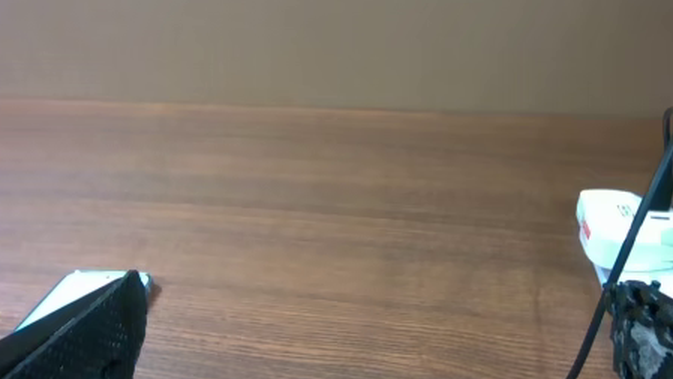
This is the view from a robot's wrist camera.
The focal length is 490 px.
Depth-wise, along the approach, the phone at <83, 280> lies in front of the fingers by eight inches.
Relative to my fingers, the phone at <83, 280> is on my left.
